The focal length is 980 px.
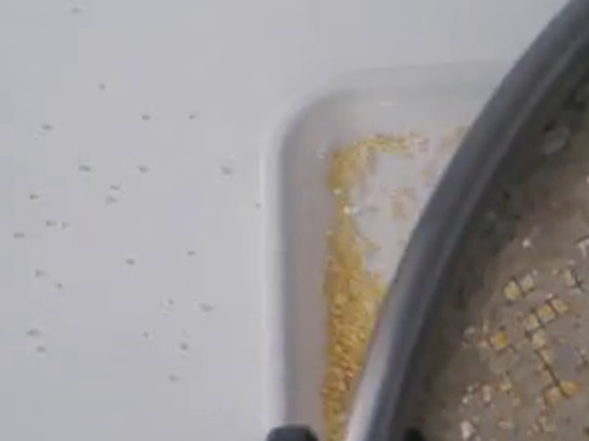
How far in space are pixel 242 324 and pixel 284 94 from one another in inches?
3.14

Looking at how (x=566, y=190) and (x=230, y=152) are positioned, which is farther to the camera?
(x=230, y=152)

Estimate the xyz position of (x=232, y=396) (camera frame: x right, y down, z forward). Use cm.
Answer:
(-1.7, 4.9, 27.6)

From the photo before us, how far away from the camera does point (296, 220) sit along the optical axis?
294 mm

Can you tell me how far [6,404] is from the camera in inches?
10.95

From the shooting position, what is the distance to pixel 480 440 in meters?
0.128

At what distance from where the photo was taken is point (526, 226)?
0.441 feet

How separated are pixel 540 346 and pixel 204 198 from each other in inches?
7.26

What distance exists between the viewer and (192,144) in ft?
1.029

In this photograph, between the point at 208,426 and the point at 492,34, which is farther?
the point at 492,34

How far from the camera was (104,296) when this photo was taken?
29.1cm

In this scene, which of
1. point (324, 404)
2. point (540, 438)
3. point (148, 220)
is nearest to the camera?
point (540, 438)

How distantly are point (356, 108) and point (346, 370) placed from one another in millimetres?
86

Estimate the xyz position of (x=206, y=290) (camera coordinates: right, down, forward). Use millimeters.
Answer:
(-26, 21, 291)

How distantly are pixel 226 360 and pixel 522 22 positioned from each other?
0.491ft

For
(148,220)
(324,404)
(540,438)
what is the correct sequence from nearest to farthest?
(540,438) → (324,404) → (148,220)

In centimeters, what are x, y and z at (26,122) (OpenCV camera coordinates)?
(-8.6, -3.1, 32.1)

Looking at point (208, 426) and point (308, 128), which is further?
point (308, 128)

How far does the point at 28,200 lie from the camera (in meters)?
0.307

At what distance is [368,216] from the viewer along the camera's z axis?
0.966 ft

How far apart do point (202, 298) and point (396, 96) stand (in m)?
0.088

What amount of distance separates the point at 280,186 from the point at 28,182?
0.259 feet

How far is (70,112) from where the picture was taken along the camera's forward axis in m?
0.321
